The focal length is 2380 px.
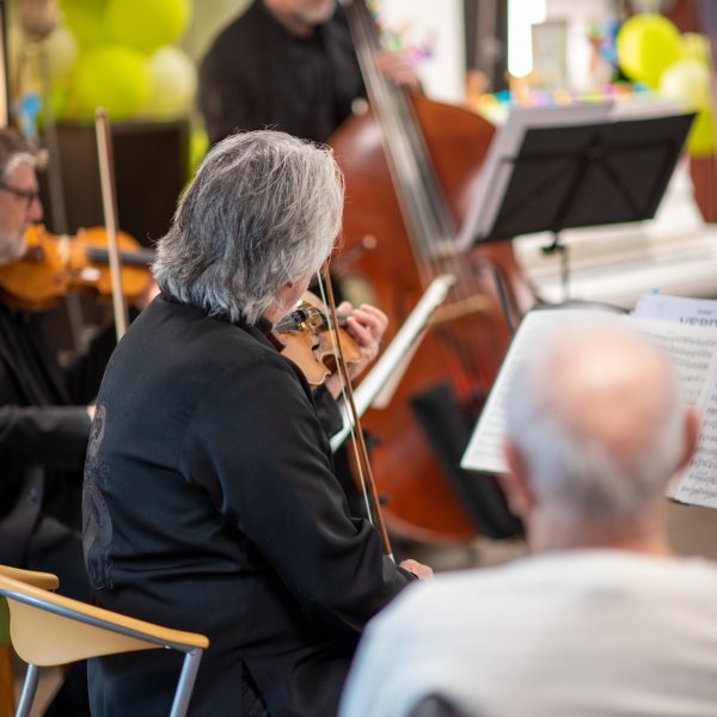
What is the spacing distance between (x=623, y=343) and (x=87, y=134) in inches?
269

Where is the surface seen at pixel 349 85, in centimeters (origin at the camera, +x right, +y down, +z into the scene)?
(-3, -85, 741)

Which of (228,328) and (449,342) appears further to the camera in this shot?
(449,342)

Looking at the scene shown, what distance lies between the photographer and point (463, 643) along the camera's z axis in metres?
1.87

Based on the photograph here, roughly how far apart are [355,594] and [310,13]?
4.21 m

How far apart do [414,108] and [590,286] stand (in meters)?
2.19

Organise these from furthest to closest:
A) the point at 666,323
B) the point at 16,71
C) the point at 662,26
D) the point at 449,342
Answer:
the point at 662,26
the point at 16,71
the point at 449,342
the point at 666,323

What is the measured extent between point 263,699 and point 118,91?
5.60 m

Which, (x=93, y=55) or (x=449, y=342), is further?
(x=93, y=55)

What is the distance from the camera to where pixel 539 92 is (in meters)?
11.3

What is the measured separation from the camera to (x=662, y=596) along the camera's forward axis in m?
1.83

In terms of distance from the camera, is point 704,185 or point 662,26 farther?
point 704,185

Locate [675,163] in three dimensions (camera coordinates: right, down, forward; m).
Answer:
(0.82, -0.51, 6.15)

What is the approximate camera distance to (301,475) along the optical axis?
301 centimetres

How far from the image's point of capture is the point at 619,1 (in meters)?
13.3

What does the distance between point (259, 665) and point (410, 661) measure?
1.29m

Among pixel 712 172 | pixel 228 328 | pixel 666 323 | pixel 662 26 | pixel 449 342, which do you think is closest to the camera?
pixel 228 328

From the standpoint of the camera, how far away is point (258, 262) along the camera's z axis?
10.4 ft

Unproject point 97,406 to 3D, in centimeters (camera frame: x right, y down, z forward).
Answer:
(-37, 7, 336)

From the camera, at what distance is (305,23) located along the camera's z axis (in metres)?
7.25

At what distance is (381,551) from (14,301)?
1.99 meters

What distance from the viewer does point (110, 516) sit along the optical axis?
3217mm

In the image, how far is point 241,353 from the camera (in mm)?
3068
